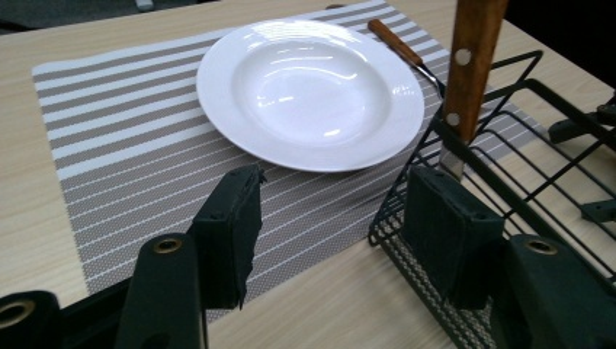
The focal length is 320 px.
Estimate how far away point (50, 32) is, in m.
0.343
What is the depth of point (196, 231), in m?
0.073
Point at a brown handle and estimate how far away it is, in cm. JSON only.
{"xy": [480, 13], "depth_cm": 10.2}
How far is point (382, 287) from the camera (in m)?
0.227
